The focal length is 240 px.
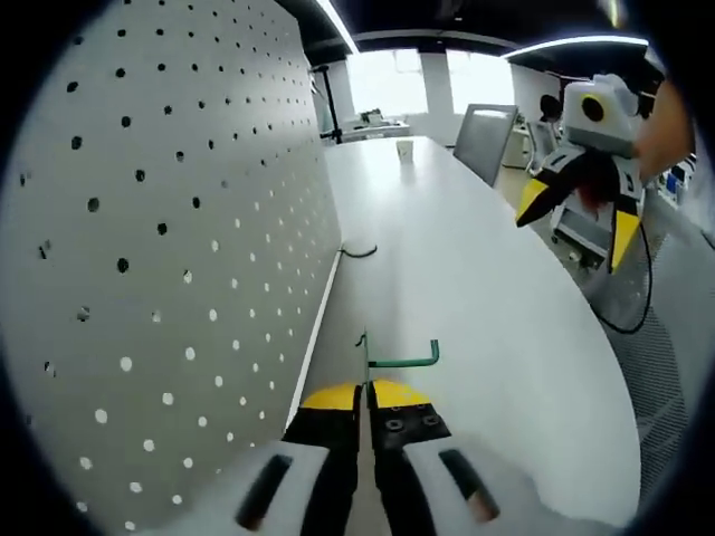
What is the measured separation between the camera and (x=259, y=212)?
0.153 meters

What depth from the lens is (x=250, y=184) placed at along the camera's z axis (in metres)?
0.140

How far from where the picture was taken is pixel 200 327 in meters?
0.095

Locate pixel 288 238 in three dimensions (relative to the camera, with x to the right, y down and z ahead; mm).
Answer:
(-63, -31, 200)

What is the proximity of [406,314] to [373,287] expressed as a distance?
0.061 m

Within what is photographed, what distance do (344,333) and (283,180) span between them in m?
0.165

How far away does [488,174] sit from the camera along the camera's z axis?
0.714 metres

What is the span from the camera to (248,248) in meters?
0.141

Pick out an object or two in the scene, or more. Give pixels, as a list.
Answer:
- green hook [403, 363]

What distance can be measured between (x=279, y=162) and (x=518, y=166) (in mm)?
4879

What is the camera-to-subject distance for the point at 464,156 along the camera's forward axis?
0.902 m

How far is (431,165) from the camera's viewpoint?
75.6cm

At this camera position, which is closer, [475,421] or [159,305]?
[159,305]

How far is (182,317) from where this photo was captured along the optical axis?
0.275 ft

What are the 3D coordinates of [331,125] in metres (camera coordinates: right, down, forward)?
(-0.255, -1.285, 1.763)

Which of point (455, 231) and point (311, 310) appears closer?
point (311, 310)

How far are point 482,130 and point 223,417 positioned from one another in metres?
1.117

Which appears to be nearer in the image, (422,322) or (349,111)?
(422,322)
